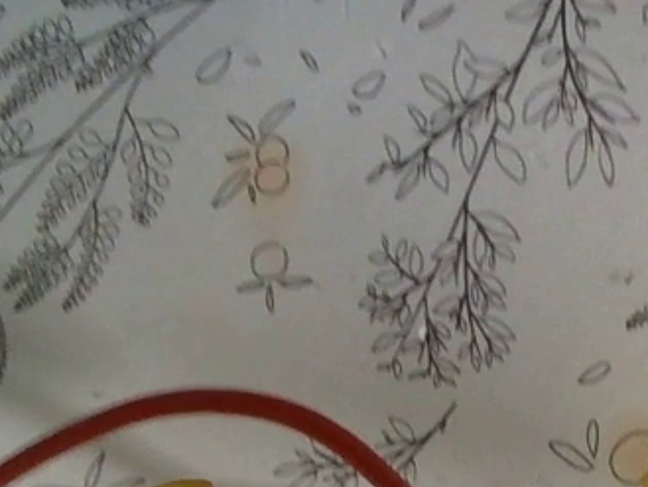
What's the distance to the spot at pixel (x=387, y=87) from the camera position? (Unit: centimeters) Roughly is fine.
around 11cm

What's the z-distance of the spot at pixel (x=231, y=332) from the camera? (Unit: centimeters) Roughly is fine.
around 12cm

Along the viewing direction, how far away is the spot at pixel (x=105, y=119)? (Unit: centimeters) Roughly is fine.
around 12cm

Need depth of the spot at pixel (x=38, y=448) from the camera. (Unit: centimeters) Roughly is fine.
around 13cm

